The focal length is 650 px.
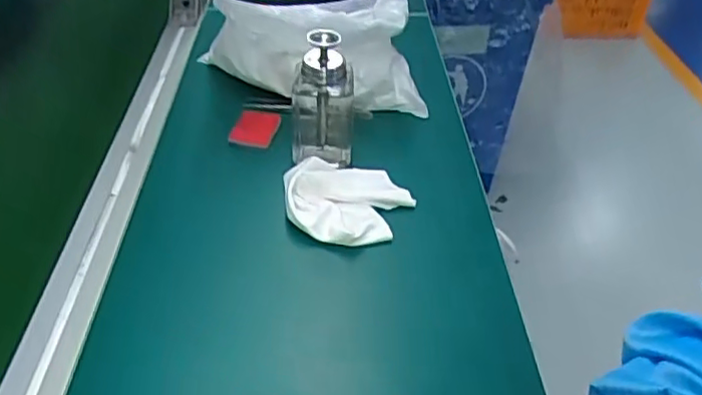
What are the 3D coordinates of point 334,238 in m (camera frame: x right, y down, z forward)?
(-0.013, 0.031, 0.504)

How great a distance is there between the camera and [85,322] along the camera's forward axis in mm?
446

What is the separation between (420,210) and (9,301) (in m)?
0.933

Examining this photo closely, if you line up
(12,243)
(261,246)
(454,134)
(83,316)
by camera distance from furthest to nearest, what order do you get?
(12,243) → (454,134) → (261,246) → (83,316)

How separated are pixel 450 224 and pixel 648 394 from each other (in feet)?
0.772

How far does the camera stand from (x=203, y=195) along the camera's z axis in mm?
545

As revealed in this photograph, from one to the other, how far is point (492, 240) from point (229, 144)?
0.817ft

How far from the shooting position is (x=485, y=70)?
4.728ft

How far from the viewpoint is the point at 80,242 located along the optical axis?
0.485 metres

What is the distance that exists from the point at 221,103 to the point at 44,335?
1.008ft

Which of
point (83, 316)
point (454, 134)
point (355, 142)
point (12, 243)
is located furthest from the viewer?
point (12, 243)

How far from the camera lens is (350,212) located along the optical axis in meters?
0.531

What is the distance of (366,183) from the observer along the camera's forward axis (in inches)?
21.99

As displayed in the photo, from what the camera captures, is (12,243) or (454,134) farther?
(12,243)

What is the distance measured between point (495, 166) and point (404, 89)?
977 mm

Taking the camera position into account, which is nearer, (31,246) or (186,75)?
(186,75)

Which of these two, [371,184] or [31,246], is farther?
[31,246]

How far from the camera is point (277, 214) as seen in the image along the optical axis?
1.724ft

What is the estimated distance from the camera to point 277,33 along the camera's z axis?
57.9cm

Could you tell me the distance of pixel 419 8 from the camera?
83.0cm

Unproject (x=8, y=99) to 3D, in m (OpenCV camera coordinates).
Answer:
(-0.603, -0.172, 1.151)

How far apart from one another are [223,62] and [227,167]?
0.148m

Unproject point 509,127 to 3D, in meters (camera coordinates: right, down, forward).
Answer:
(0.369, -0.162, 1.520)
